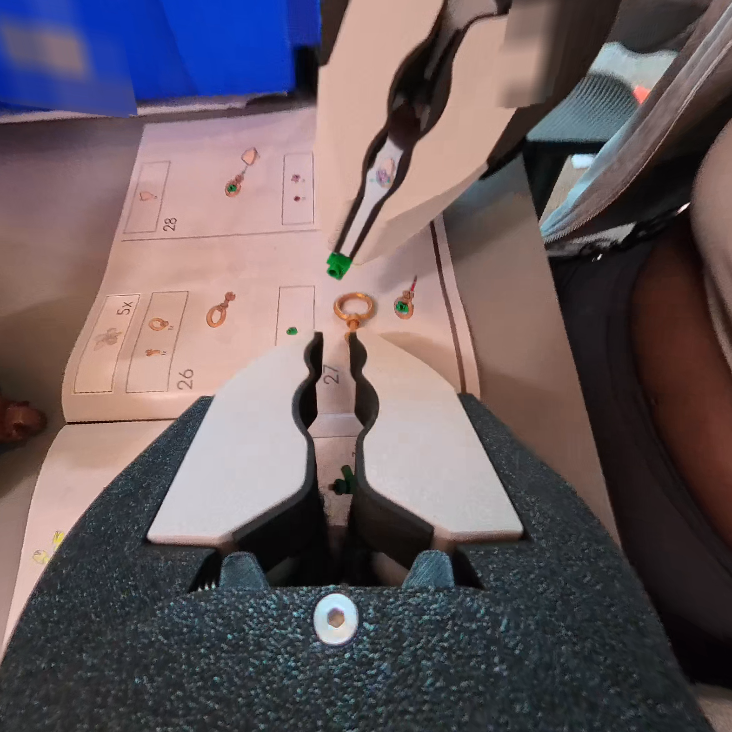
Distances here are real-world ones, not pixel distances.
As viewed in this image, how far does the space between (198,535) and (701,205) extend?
0.232 m

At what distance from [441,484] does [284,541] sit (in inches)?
1.26

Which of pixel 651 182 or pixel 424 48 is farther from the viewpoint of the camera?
pixel 651 182

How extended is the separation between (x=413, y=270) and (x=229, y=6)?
0.535 feet

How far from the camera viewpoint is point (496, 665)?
0.047m

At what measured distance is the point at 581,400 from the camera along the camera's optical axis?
16.5cm

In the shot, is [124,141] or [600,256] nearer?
[124,141]

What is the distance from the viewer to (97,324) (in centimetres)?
17.0

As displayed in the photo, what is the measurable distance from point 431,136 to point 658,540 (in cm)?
21.5

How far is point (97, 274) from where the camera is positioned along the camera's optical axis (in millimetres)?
181

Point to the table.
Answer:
[1, 212]

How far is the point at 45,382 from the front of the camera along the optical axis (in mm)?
158

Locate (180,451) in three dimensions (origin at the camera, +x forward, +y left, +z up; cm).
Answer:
(7.7, 4.0, -1.8)

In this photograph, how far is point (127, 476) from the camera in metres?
0.071

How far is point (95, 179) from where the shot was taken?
20.7 centimetres

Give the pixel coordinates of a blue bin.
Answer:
(83, 9)

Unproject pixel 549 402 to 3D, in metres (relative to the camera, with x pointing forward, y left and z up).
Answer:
(0.164, -0.076, -0.015)

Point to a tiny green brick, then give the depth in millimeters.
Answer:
[337, 265], 139 millimeters

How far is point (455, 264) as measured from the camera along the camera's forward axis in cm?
19.0

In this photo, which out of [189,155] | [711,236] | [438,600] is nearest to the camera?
[438,600]

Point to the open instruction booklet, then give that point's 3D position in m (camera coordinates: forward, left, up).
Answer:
(199, 260), at (0.186, 0.087, 0.055)
